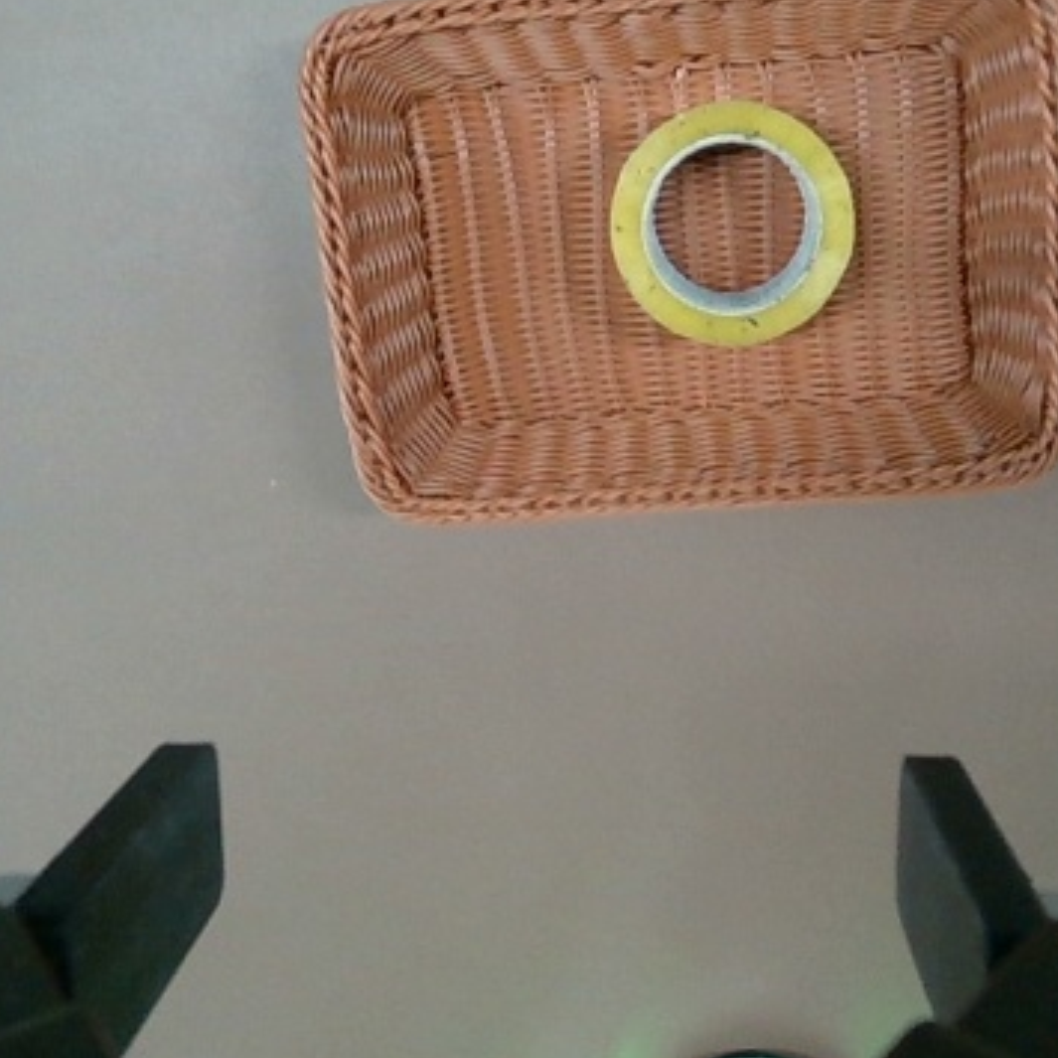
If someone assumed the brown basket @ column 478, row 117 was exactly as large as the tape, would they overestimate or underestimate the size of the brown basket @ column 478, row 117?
underestimate
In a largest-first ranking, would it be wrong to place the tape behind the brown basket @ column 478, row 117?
no
